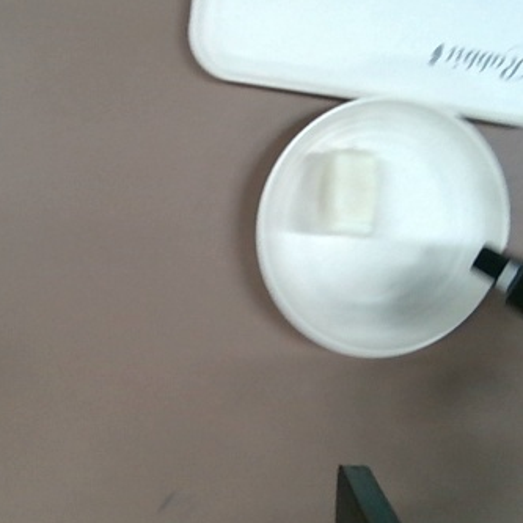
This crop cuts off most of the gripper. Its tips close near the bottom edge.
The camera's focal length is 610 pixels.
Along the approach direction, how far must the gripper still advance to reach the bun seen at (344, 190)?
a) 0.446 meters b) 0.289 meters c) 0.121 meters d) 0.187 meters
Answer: b
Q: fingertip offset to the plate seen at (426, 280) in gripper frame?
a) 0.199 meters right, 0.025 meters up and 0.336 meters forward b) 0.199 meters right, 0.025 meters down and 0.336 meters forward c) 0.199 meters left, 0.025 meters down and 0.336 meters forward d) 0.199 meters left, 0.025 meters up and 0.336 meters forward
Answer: a
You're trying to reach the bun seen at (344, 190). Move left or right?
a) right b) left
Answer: a
